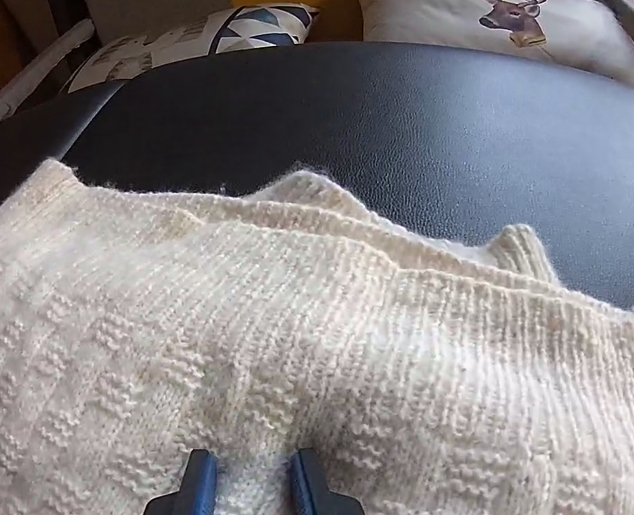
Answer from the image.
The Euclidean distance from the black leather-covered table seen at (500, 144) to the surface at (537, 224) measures 6.6 centimetres.
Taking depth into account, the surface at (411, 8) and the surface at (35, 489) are 72.8 centimetres apart.
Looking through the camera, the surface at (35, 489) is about 9.9 centimetres away.
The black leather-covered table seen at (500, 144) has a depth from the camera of 23.3 centimetres.
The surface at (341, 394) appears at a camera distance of 11.3 centimetres.
